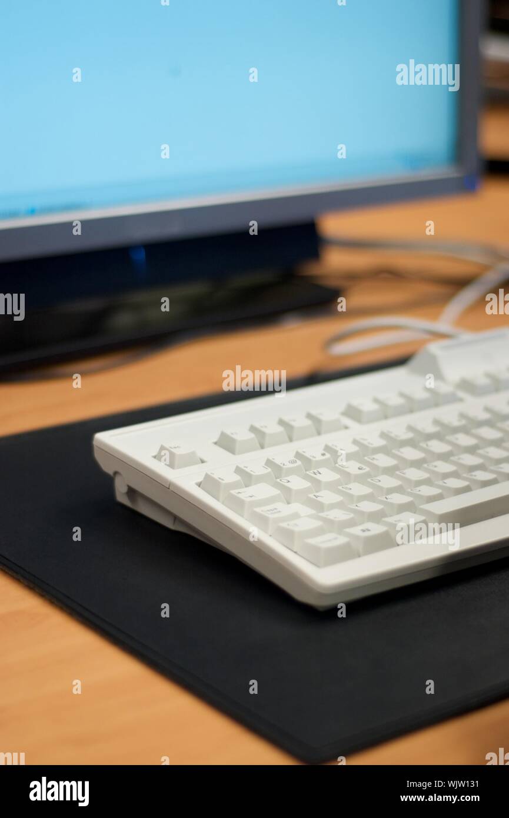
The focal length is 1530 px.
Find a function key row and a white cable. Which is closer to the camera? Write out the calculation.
Function key row: pixel (334, 418), depth ~ 82.7 cm
White cable: pixel (388, 337), depth ~ 103.3 cm
Depths: 82.7 < 103.3
Closer: function key row
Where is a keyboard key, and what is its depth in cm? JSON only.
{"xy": [326, 549], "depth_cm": 69.7}
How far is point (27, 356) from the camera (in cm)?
98.0
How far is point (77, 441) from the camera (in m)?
0.886
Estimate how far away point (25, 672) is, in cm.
67.6
